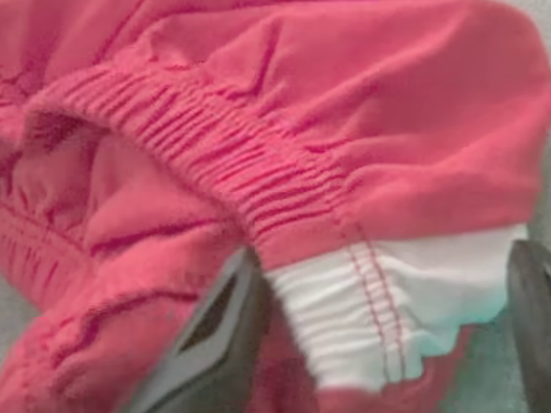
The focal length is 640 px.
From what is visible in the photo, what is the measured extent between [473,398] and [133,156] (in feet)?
0.263

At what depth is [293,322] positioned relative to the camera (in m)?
0.098

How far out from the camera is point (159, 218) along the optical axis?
11.9 centimetres

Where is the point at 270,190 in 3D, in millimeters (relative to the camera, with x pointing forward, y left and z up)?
(106, 0, 3)

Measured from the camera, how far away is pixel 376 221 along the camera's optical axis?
0.333 ft

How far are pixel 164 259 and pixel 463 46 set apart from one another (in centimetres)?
6.5

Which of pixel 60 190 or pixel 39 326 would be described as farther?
pixel 60 190

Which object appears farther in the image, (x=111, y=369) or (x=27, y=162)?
(x=27, y=162)

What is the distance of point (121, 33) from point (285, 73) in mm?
46

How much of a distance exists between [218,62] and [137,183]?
2.9cm

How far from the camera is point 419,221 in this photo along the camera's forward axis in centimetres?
10.2

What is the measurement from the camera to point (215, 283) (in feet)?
0.327

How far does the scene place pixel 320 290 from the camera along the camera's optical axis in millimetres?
98

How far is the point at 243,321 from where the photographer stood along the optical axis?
3.72 inches

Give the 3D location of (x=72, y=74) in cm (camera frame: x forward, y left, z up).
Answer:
(14.0, 4.1, 2.7)

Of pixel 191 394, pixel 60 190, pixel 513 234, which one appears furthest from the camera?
pixel 60 190

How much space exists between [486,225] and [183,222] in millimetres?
53

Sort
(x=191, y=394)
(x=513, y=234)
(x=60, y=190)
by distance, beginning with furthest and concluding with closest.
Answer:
(x=60, y=190) > (x=513, y=234) > (x=191, y=394)

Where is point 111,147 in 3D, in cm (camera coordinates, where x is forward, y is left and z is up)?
(13.9, 3.3, 1.2)

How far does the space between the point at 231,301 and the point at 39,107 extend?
69mm

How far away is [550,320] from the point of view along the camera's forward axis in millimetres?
86

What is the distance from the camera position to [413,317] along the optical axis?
0.321ft
